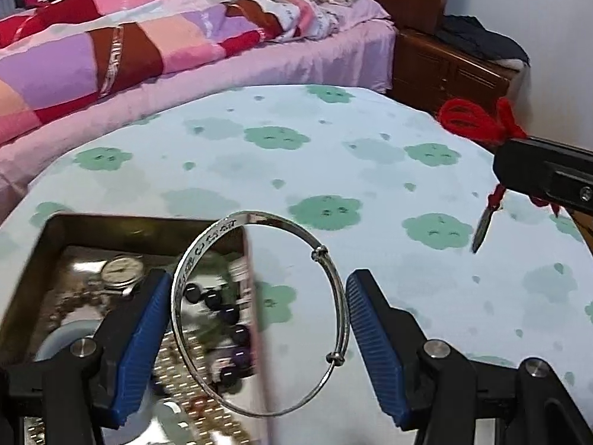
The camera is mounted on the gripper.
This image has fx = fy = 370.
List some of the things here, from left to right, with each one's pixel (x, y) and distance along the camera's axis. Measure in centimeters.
- dark bead bracelet: [229, 377], 18.9 cm
- brown wooden nightstand: [427, 72], 134.3 cm
- red string ornament: [461, 117], 12.2 cm
- dark folded clothing: [467, 34], 128.3 cm

